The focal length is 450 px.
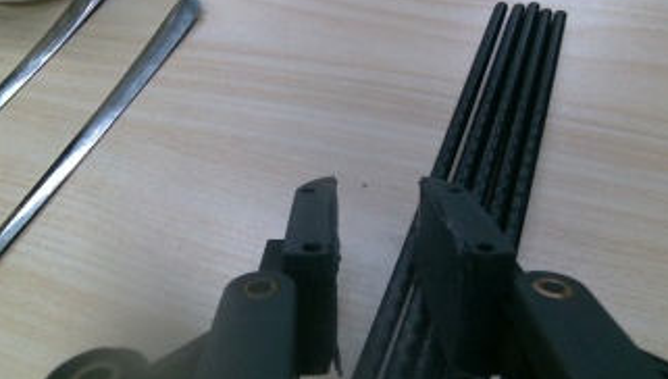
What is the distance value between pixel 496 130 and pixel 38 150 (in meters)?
0.142

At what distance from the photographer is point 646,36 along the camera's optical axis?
5.96 inches

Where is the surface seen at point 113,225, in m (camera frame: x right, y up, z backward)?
(-0.063, -0.010, -0.129)

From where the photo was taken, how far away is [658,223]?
119mm

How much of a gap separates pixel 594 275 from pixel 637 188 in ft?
0.102

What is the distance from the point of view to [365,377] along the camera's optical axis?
4.10 inches

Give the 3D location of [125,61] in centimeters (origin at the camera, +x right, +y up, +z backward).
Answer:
(-7.4, 4.6, -16.1)

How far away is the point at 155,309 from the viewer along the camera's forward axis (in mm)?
117

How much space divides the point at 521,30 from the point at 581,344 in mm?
127

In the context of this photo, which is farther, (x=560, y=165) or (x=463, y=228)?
(x=560, y=165)

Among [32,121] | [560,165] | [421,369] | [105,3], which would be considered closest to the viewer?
[421,369]

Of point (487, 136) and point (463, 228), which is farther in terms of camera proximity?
point (487, 136)

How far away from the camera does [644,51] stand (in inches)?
5.85

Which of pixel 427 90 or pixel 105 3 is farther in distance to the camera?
pixel 105 3

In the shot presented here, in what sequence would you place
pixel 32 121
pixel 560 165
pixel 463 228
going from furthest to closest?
pixel 32 121 > pixel 560 165 > pixel 463 228

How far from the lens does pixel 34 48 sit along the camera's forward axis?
0.166 metres

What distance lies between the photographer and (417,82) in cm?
14.8

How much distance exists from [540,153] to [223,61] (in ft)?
0.353

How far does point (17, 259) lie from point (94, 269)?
23 millimetres

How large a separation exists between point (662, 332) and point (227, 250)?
11.0 centimetres

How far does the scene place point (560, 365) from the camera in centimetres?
5.3

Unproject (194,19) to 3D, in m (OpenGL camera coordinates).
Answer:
(-0.051, 0.063, -0.167)

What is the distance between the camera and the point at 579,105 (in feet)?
0.457
